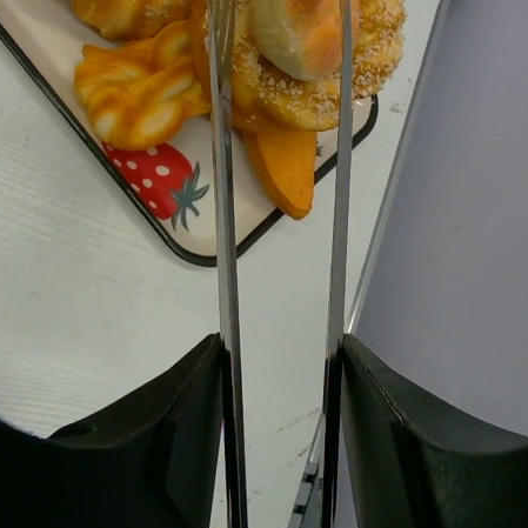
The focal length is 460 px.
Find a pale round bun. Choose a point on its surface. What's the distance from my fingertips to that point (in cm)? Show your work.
Where the fingertips would meet: at (281, 326), depth ≈ 14.9 cm
Pale round bun: at (300, 28), depth ≈ 21.1 cm
Ahead = object depth − fingertip depth = 21.1 − 14.9 = 6.2 cm
Right of the fingertips ≈ 0.8 cm
Down from the fingertips ≈ -12.8 cm
Distance = √(ahead² + right² + down²) = √(6.2² + 0.8² + (-12.8)²) = 14.2 cm
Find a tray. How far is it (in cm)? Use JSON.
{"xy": [41, 46], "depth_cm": 30.1}
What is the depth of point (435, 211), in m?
0.48
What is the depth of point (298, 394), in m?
0.42
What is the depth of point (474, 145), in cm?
47.4
